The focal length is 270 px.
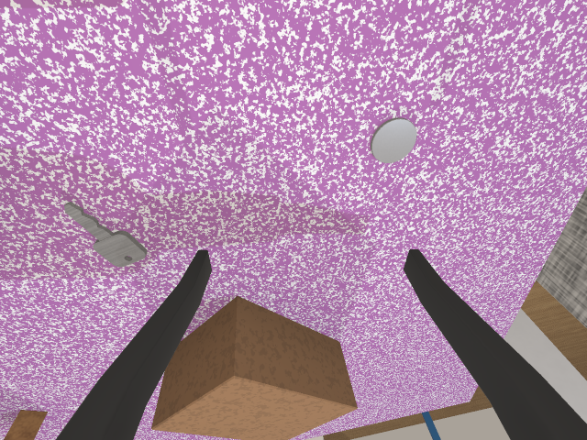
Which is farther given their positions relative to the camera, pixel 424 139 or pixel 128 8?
pixel 424 139

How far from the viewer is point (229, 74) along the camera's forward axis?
10.1 cm

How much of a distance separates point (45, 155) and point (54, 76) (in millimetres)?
34

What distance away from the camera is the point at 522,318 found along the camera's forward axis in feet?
4.89

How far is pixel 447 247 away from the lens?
179 mm

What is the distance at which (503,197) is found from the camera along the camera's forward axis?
0.519ft

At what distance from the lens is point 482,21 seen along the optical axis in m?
0.10

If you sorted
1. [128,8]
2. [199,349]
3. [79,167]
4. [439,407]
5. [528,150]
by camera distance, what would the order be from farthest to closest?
[439,407] → [199,349] → [528,150] → [79,167] → [128,8]

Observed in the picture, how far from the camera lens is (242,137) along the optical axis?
0.383 feet

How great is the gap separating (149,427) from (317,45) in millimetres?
405

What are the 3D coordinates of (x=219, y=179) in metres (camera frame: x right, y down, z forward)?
(-0.035, -0.019, 0.127)

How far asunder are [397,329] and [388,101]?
0.660 ft

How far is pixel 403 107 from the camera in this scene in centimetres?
11.8

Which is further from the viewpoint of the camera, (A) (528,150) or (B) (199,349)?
(B) (199,349)

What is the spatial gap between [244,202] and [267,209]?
0.01 meters

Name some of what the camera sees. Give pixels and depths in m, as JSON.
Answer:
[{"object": "coin", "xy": [393, 140], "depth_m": 0.124}, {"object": "block", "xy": [26, 425], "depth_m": 0.237}, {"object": "box", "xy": [253, 378], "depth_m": 0.149}, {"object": "key", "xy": [107, 239], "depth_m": 0.137}]

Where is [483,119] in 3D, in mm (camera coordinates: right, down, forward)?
(89, -47, 126)

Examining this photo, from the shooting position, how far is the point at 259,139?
0.12 metres
